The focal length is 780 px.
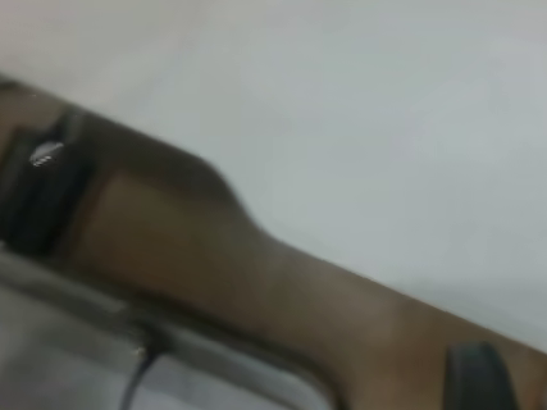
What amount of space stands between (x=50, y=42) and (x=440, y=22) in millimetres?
209

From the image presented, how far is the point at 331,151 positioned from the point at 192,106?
0.078 metres

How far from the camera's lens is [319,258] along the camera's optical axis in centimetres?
40.9

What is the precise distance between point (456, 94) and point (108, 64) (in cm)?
18.7

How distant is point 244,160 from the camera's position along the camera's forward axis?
415 millimetres

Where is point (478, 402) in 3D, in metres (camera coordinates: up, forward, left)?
(-0.026, 0.103, -0.027)

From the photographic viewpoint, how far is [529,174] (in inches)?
15.52

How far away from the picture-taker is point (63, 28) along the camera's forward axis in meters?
0.431

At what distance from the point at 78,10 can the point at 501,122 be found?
9.19 inches

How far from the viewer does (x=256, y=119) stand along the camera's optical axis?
1.361 ft

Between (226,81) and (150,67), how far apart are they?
4.2 centimetres

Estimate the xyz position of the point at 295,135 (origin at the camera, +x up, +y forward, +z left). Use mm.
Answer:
(37, 412, -12)

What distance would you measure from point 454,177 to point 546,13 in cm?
9.6

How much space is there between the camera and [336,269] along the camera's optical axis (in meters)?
0.414

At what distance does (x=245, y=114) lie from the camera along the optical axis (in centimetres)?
41.6

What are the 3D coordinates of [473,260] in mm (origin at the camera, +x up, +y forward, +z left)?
(-29, 396, -103)

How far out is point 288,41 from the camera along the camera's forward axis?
41.4 centimetres

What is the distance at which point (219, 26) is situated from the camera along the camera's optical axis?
0.420 meters
